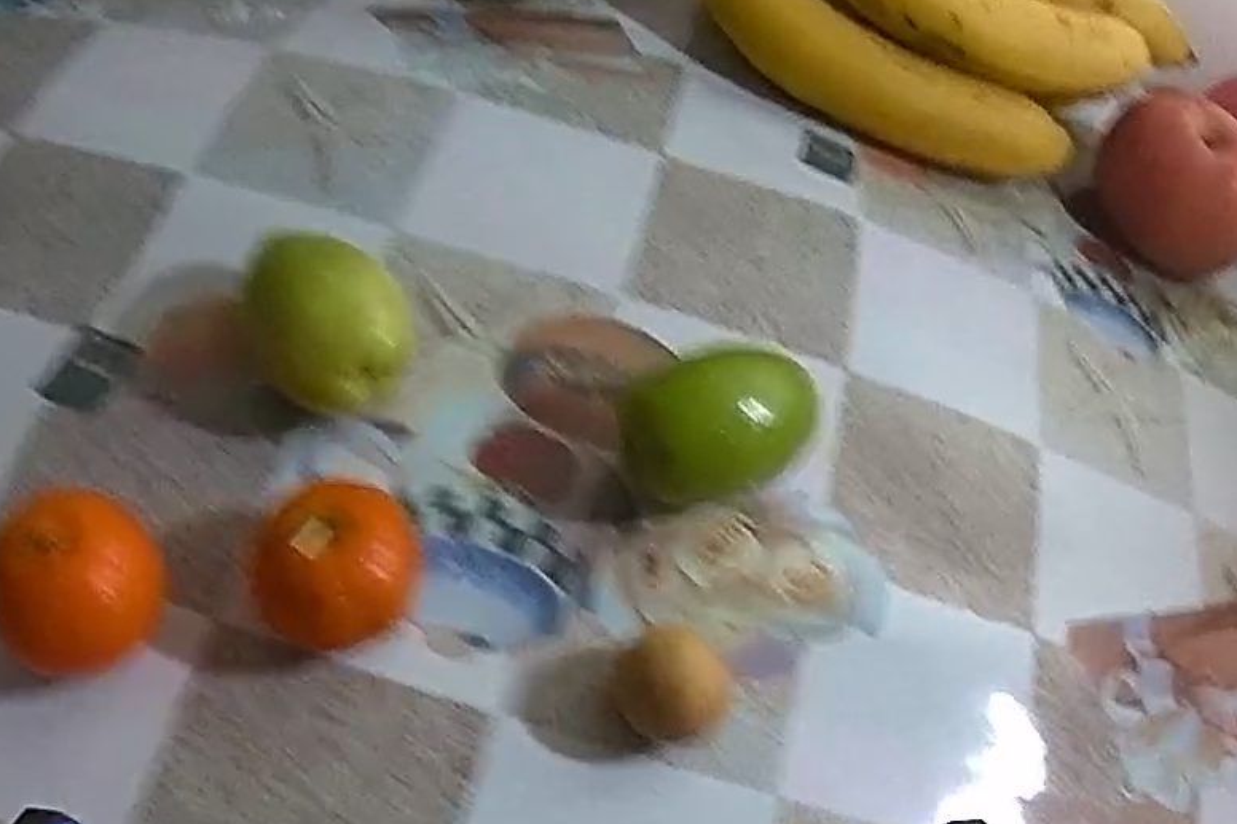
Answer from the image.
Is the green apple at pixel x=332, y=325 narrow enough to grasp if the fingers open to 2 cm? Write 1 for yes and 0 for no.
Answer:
0
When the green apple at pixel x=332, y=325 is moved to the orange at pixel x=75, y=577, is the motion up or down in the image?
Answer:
Down
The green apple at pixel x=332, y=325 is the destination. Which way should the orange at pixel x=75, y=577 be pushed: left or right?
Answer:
Right
